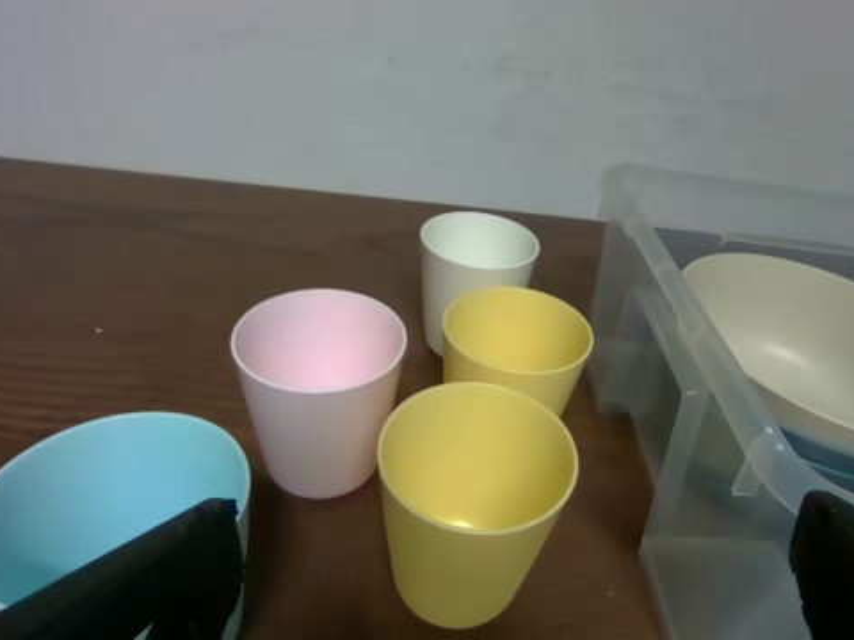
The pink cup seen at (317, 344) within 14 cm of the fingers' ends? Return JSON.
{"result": false}
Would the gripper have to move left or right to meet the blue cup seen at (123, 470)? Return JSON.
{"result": "left"}
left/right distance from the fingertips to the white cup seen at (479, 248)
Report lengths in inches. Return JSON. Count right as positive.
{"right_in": -0.7}
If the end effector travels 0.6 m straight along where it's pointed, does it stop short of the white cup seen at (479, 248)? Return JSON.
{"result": false}
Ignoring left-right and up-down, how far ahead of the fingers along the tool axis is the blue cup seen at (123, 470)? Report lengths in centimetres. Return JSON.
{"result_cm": 9.2}
